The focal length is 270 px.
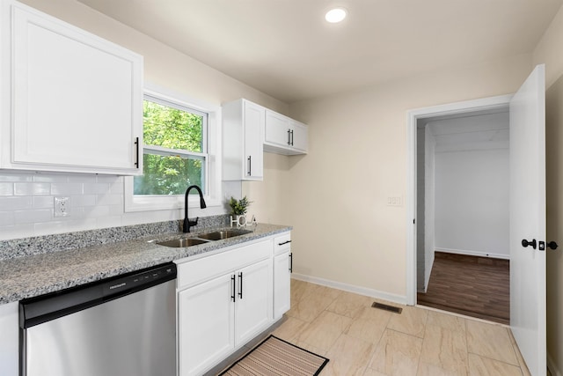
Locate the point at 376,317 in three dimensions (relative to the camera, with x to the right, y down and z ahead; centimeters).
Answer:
(97, 132, 276)

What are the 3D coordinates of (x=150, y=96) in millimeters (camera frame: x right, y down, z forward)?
(-1113, -779, 2303)

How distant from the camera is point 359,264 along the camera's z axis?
339cm

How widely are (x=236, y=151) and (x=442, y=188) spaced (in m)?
5.22

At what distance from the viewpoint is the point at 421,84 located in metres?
2.98

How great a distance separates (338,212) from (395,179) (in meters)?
0.83

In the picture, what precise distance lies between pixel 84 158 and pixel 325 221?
2808 millimetres

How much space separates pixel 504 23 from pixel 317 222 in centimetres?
269

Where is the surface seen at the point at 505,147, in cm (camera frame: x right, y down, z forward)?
(452, -82, 546)

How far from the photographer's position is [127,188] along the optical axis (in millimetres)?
2074

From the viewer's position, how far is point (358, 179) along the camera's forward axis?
340 centimetres

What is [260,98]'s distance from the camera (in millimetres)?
3477

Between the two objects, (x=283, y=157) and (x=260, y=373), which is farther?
(x=283, y=157)

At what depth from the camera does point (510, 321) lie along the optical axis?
250cm

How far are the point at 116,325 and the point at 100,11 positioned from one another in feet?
6.79

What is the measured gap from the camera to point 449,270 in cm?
462

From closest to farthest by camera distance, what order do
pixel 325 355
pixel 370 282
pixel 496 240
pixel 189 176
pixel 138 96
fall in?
1. pixel 138 96
2. pixel 325 355
3. pixel 189 176
4. pixel 370 282
5. pixel 496 240

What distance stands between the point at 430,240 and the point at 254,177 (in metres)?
3.63

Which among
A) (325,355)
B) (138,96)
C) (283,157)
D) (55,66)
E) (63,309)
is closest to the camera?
(63,309)

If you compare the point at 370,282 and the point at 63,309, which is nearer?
the point at 63,309

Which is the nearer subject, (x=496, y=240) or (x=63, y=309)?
(x=63, y=309)

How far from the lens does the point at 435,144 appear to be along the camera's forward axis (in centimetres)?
561

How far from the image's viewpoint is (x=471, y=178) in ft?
18.9
